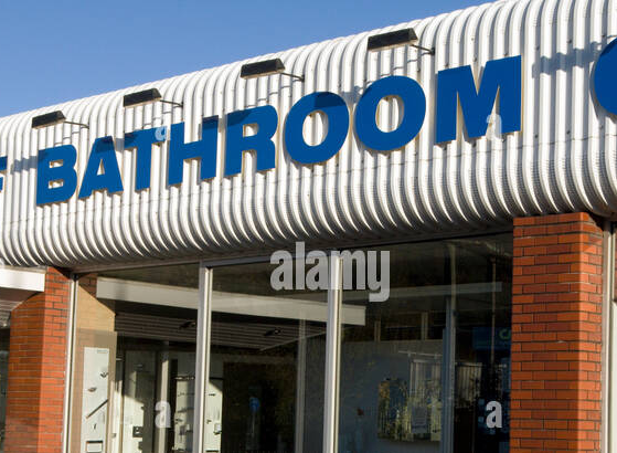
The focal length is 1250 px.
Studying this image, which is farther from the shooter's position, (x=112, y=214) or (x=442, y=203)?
(x=112, y=214)

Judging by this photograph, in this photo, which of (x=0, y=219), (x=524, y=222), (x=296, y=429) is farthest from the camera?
(x=0, y=219)

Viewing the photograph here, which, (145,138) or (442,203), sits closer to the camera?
(442,203)

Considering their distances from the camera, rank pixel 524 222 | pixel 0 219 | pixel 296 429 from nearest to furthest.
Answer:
1. pixel 524 222
2. pixel 296 429
3. pixel 0 219

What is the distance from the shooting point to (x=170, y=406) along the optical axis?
14086 mm

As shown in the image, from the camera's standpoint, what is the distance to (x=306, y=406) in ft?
41.3

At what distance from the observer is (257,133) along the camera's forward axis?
500 inches

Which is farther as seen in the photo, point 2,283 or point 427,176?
point 2,283

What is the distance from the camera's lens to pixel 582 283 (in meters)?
10.2

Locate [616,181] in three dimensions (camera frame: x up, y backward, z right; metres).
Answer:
(0.35, -9.98, 2.45)

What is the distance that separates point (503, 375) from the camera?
11.1 m

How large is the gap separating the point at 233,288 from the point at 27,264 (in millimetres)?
3197

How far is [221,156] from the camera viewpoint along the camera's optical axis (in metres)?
13.1

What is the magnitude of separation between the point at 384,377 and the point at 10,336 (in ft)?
18.6

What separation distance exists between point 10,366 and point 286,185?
495cm

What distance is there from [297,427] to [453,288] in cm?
229

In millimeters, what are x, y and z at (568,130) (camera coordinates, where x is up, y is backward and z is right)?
(776, -10274, 2128)

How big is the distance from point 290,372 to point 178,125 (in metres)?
2.93

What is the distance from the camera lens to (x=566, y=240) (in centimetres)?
1036

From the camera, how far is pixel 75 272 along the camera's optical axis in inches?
602

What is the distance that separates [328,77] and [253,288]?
249 centimetres

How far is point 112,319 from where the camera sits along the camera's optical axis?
15.0 metres

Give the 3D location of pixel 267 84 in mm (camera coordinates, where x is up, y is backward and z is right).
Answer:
(1416, -12719, -408)
